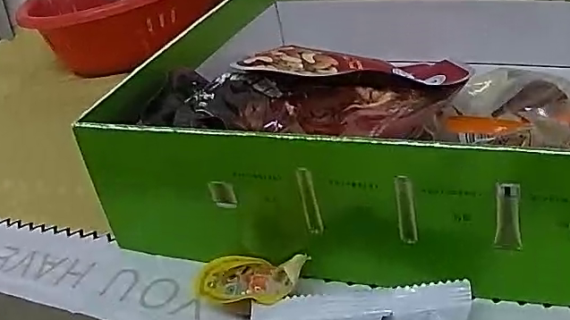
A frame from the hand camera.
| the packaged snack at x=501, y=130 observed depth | 263 millimeters |
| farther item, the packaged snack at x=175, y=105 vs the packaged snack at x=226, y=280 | the packaged snack at x=175, y=105 |
